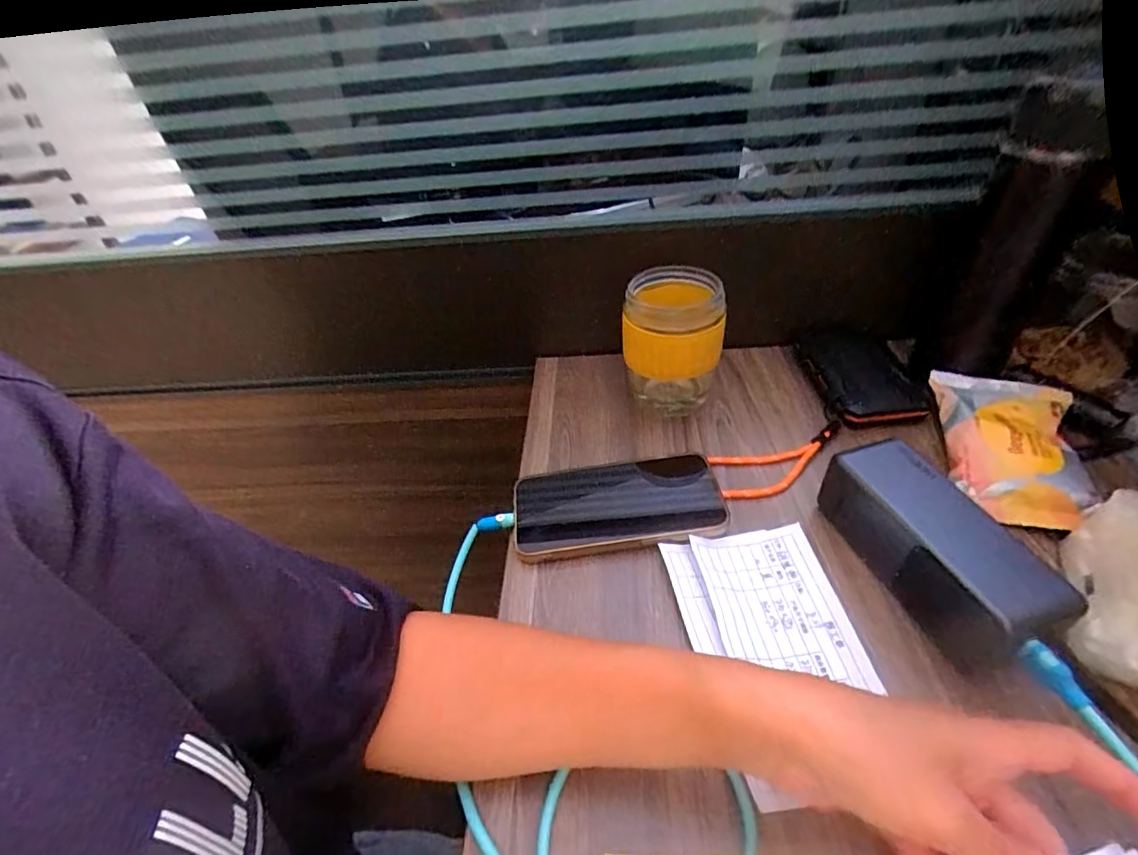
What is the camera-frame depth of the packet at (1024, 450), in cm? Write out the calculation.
Opposite edges: (932, 371), (1072, 530)
Physical size across the line of sight ≈ 15.0 cm
Size in the image = √((1072 - 932)² + (530 - 371)²) = 212 px
Focal length ≈ 510 px
Distance = focal length · physical size / size in the image = 510 · 15.0 / 212 = 36.1 cm
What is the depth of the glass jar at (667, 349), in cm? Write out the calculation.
Opposite edges: (673, 265), (673, 416)
Physical size across the line of sight ≈ 12.3 cm
Size in the image = 416 - 265 = 151 px
Distance = focal length · physical size / size in the image = 510 · 12.3 / 151 = 41.5 cm
